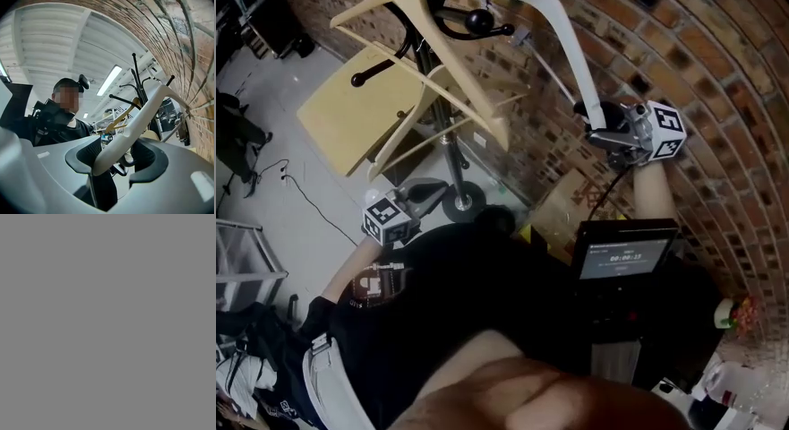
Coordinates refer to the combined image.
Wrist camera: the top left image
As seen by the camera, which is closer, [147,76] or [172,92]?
[172,92]

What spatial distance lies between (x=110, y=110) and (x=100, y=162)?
2.61 metres

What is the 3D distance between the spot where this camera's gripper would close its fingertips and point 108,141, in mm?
2190

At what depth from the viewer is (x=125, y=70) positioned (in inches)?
66.86

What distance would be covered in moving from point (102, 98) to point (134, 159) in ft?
10.55

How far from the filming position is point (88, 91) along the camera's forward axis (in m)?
2.58

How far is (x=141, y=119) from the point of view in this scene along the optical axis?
0.265 ft

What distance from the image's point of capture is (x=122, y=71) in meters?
1.75

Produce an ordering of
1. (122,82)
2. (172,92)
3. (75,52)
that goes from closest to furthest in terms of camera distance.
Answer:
(172,92)
(75,52)
(122,82)

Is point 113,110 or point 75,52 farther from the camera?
point 113,110

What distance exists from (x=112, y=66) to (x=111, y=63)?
10.5cm

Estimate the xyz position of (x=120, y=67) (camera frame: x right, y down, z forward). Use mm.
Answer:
(255, -812, 1158)

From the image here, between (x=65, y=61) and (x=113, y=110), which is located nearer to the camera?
(x=65, y=61)

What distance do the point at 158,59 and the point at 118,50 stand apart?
92.6 centimetres

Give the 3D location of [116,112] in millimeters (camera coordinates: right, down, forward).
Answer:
(332, 193, 2121)

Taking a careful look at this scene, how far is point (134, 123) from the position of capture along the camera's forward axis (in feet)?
0.27

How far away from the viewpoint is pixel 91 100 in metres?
3.25

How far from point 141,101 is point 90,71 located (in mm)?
1828

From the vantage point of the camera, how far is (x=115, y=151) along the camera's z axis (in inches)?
2.88

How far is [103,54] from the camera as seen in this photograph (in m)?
1.26

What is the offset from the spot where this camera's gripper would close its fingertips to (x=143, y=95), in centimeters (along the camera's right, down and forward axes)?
(20.4, -11.6, 22.4)

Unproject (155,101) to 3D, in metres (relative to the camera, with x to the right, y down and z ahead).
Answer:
(0.077, -0.008, 0.084)

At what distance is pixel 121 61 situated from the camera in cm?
144.0

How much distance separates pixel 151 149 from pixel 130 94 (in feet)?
7.84

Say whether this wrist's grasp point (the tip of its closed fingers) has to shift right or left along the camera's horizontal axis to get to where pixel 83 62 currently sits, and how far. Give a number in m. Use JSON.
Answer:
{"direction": "left", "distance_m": 0.644}

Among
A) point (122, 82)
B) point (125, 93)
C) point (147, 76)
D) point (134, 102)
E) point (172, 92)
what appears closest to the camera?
point (172, 92)

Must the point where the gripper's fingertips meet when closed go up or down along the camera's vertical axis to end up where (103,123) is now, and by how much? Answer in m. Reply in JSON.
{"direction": "down", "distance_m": 0.844}
